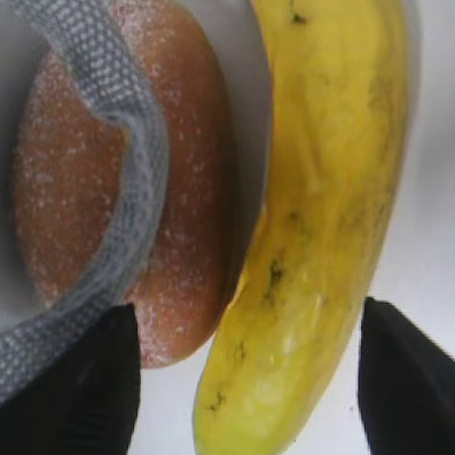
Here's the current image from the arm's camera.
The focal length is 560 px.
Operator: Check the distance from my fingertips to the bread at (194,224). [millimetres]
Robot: ~47 mm
